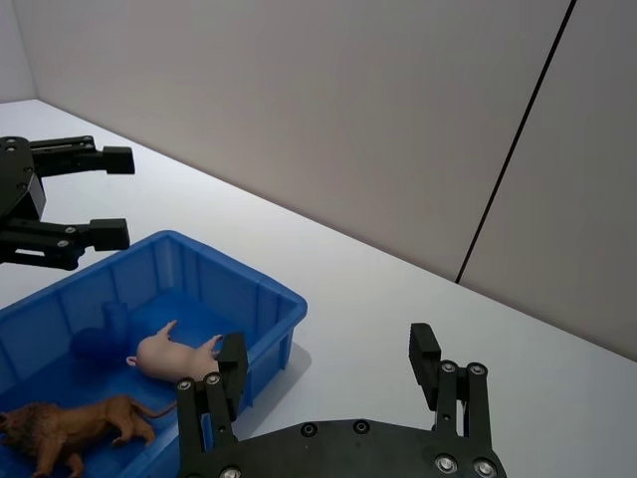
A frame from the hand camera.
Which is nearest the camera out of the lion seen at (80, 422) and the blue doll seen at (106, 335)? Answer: the lion
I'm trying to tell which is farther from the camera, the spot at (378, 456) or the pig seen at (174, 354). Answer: the pig seen at (174, 354)
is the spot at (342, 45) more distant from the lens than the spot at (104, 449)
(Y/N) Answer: Y
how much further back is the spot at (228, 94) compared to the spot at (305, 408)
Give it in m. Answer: 0.257 metres
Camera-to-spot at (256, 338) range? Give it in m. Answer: 0.386 metres
